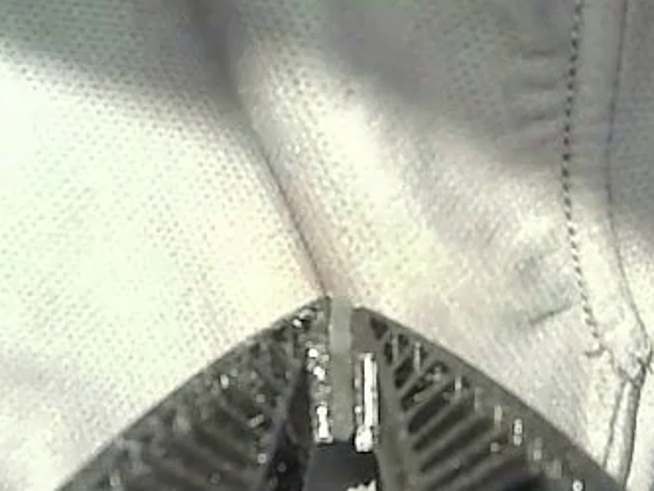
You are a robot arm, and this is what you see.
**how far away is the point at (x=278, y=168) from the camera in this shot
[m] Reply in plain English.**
The distance between the lens and the point at (x=278, y=168) is 0.137m.

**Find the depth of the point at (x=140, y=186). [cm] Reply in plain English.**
In camera coordinates, the point at (x=140, y=186) has a depth of 13.6cm.

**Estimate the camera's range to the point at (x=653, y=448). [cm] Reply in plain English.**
From the lens, the point at (x=653, y=448) is about 14.5cm away.

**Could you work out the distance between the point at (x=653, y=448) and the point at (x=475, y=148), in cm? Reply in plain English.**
The distance from the point at (x=653, y=448) to the point at (x=475, y=148) is 5.7cm.

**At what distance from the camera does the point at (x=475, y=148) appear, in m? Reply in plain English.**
The range from the camera to the point at (x=475, y=148) is 0.137m.

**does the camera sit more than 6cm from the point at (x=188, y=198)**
Yes.

